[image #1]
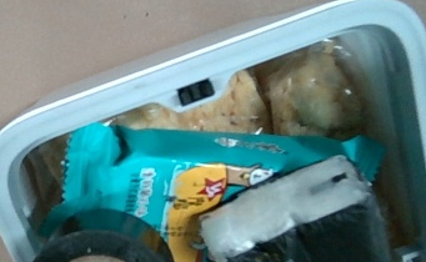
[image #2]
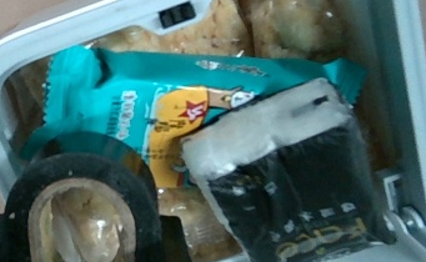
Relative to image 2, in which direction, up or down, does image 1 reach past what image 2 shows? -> Up
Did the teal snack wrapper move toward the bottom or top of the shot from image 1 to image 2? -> Top
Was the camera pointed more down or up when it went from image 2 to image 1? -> Up
